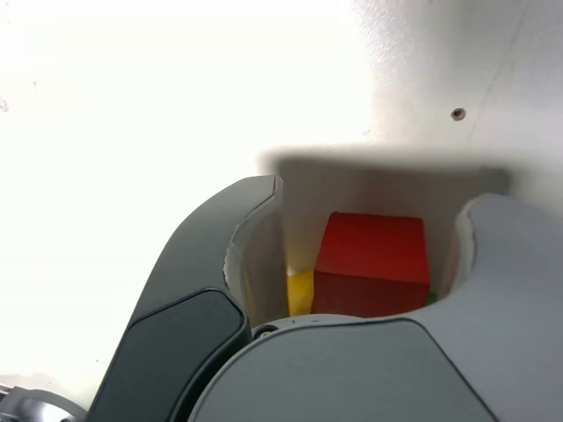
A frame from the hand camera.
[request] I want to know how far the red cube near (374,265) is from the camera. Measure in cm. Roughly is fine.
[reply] about 13 centimetres
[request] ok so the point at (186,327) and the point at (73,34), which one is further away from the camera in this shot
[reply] the point at (73,34)
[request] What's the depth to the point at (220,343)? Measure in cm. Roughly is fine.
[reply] about 6 centimetres
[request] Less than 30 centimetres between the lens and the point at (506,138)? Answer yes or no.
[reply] yes
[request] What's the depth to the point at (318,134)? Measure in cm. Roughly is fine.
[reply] about 14 centimetres
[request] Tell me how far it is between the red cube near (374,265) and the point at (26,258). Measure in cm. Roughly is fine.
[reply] about 25 centimetres
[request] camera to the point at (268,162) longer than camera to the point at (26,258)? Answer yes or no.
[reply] no
